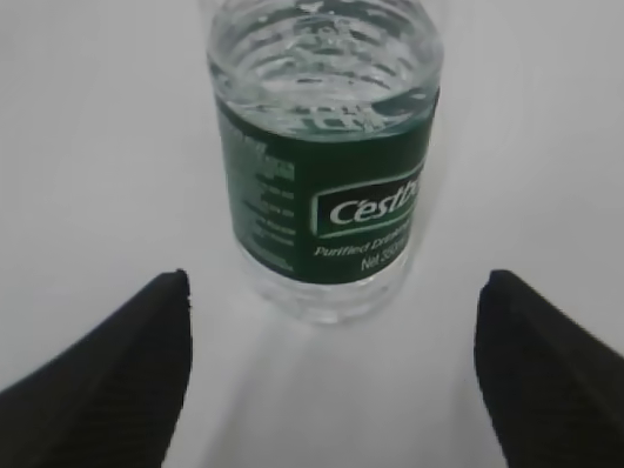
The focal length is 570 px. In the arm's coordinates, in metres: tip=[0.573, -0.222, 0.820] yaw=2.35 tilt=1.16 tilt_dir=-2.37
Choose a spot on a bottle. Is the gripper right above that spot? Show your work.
Bottle: pixel (323, 146)
Going straight down, the gripper lands at: (323, 407)
Gap right in the image: about -0.001 m
Gap up in the image: about 0.032 m
Image right, in the arm's axes = (cos(yaw), sin(yaw)) = (cos(2.35), sin(2.35)) = (-0.703, 0.711)
Image up, in the arm's axes = (-sin(yaw), cos(yaw)) = (-0.711, -0.703)
Move = gap right * image right + gap up * image up = -0.001 * (-0.703, 0.711) + 0.032 * (-0.711, -0.703) = (-0.022, -0.023) m
Goal = tip + move = (0.573, -0.222) + (-0.022, -0.023) = (0.551, -0.245) m
Distance to move = sqrt((-0.022)^2 + (-0.023)^2) = 0.032 m
Lined up (within 0.02 m)? 0.032 >= 0.02, so no
